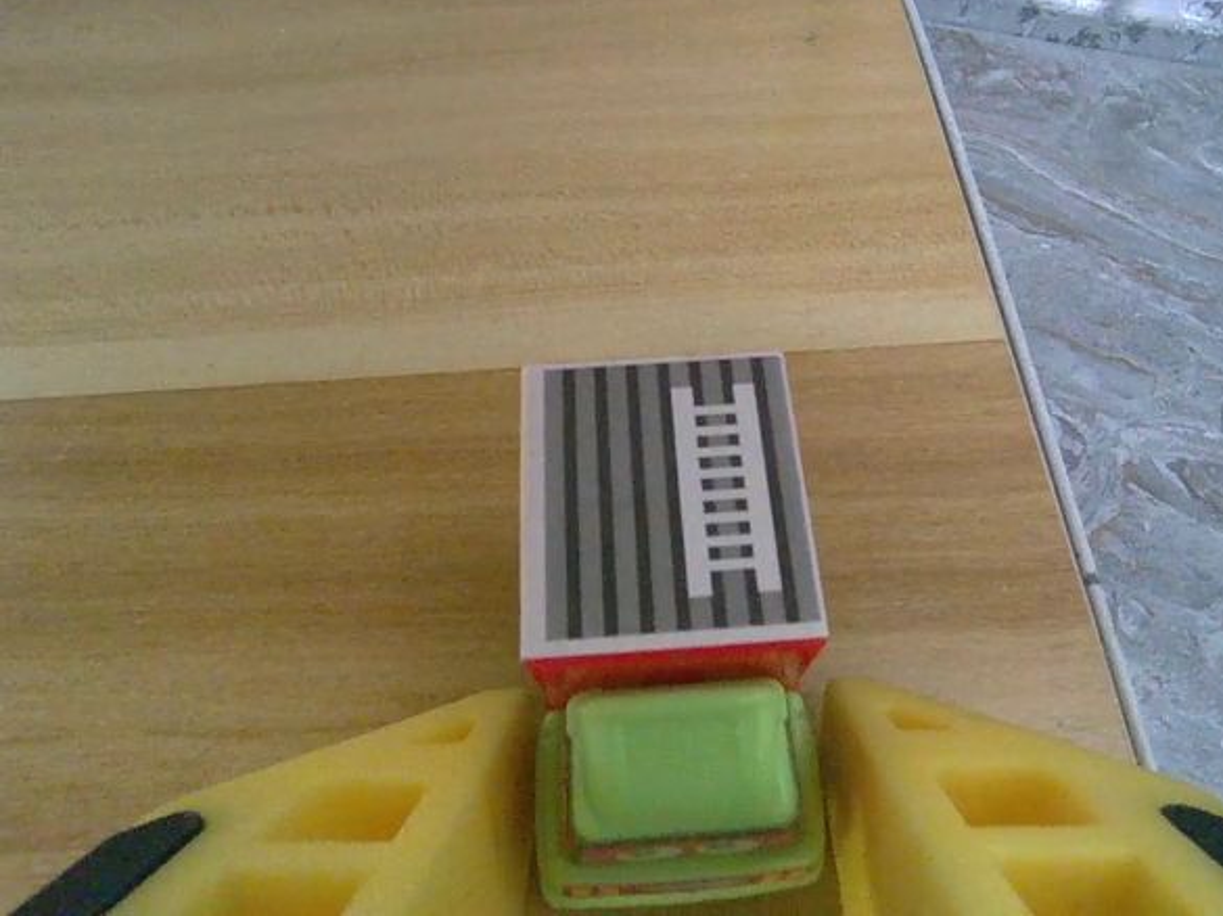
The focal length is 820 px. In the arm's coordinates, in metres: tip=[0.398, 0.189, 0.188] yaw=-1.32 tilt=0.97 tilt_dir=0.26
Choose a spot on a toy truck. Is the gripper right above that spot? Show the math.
Toy truck: at (670, 603)
Where the gripper would land: (680, 724)
Error right in the picture ≈ -0.001 m
Error up in the picture ≈ 0.005 m
Picture right, in the arm's axes = (cos(yaw), sin(yaw)) = (cos(-1.32), sin(-1.32)) = (0.248, -0.969)
Picture up, in the arm's axes = (-sin(yaw), cos(yaw)) = (0.969, 0.248)
Move = error right · picture right + error up · picture up = -0.001 · (0.248, -0.969) + 0.005 · (0.969, 0.248) = (0.005, 0.002) m
New position = tip + move = (0.398, 0.189) + (0.005, 0.002) = (0.403, 0.191) m
Length of the move = √(0.005² + 0.002²) = 0.005 m
Lined up (within 0.02 m)? 0.005 < 0.02, so yes
